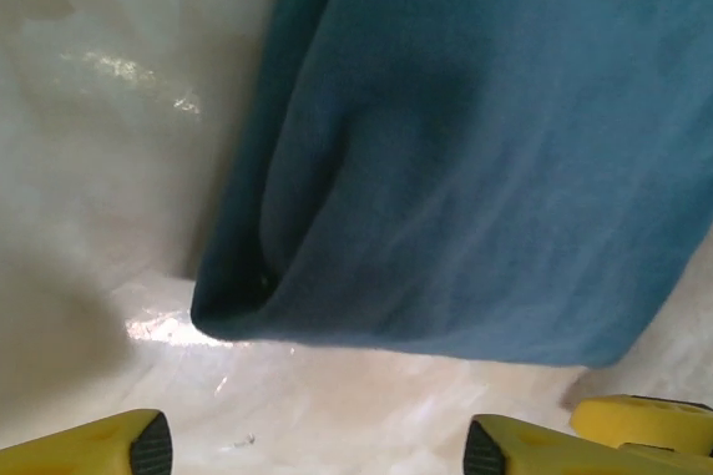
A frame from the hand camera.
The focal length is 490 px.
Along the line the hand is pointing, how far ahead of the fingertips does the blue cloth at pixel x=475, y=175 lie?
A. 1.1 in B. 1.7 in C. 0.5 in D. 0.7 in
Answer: B.
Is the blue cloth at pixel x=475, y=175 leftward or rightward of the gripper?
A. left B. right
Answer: B.
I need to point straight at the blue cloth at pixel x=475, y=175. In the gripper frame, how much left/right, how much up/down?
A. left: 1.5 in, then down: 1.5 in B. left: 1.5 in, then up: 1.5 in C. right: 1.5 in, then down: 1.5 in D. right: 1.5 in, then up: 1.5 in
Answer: D.
